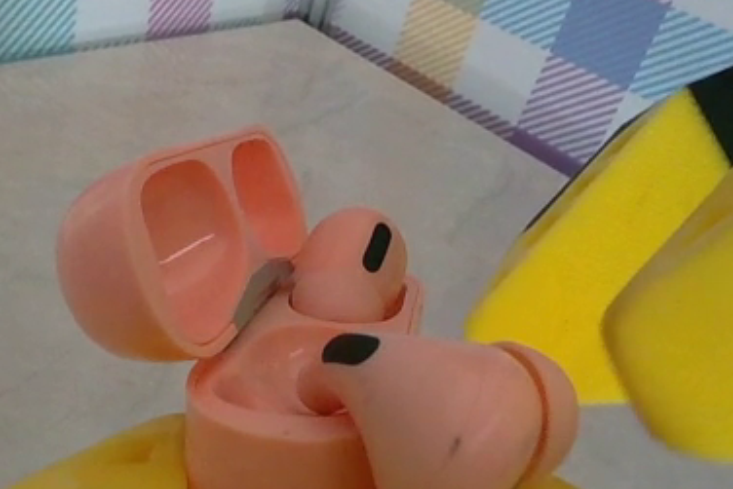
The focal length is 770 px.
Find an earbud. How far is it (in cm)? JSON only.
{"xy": [351, 262], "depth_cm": 10.0}
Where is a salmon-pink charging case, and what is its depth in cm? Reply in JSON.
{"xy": [277, 456], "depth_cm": 6.5}
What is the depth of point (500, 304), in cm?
12.3
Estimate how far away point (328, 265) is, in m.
0.10
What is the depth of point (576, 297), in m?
0.12
